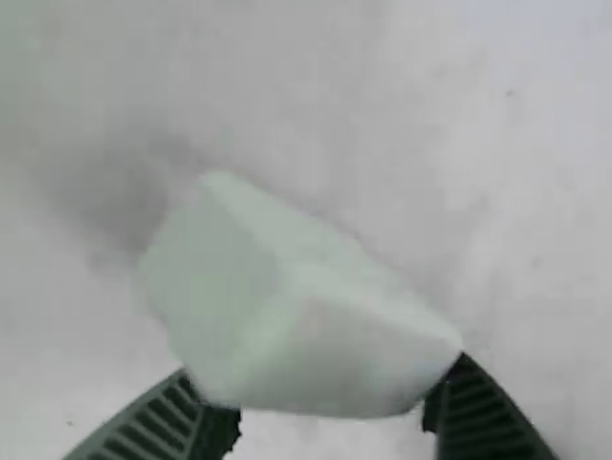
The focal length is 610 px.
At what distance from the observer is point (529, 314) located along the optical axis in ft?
0.363

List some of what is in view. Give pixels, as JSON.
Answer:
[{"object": "white plug", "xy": [289, 320]}]

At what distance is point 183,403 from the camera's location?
0.099 meters

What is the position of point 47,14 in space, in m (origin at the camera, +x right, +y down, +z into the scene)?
(-0.035, -0.029, 0.080)

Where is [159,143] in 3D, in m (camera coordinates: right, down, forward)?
(-0.022, -0.013, 0.092)

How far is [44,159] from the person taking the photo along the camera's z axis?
0.096 meters

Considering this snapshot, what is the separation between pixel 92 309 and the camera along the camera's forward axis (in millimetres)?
120

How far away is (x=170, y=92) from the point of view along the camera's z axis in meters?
0.086

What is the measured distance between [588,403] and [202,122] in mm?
92

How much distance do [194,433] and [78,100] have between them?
0.177 feet

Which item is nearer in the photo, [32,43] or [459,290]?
[32,43]

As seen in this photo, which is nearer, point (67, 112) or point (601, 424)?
point (67, 112)

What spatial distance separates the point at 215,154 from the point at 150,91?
0.013 metres

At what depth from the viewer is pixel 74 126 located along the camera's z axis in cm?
9.1

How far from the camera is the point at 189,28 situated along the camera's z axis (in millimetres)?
81

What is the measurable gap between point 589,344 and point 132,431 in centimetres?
8.1

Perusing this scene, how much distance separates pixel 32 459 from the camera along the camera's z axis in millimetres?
164
